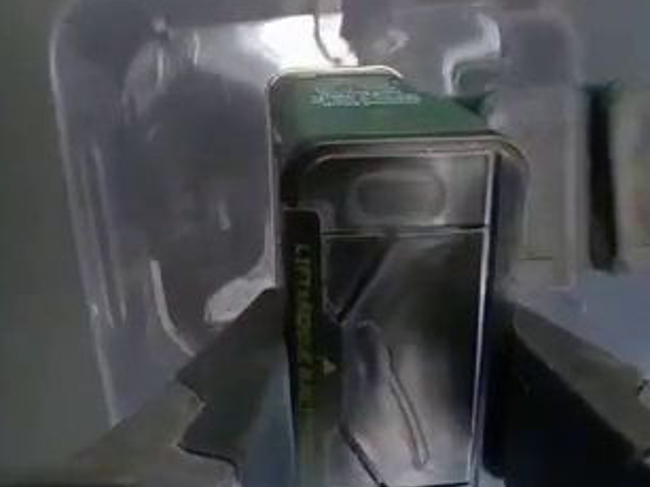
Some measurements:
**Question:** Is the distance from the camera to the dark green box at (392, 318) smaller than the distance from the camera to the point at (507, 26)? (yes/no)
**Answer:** Yes

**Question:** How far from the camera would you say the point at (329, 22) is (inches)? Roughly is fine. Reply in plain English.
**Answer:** In camera coordinates, the point at (329, 22) has a depth of 10 in.

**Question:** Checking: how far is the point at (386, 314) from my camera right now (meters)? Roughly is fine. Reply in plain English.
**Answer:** The range from the camera to the point at (386, 314) is 0.09 m.

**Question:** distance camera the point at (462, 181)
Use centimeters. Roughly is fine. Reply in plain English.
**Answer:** From the viewpoint of this photo, the point at (462, 181) is 8 cm away.

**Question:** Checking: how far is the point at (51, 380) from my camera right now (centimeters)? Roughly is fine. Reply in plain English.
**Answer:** The distance from the camera to the point at (51, 380) is 26 cm.

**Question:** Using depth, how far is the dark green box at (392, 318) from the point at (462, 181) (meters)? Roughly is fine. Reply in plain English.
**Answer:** The point at (462, 181) lies at a distance from the dark green box at (392, 318) of about 0.02 m.

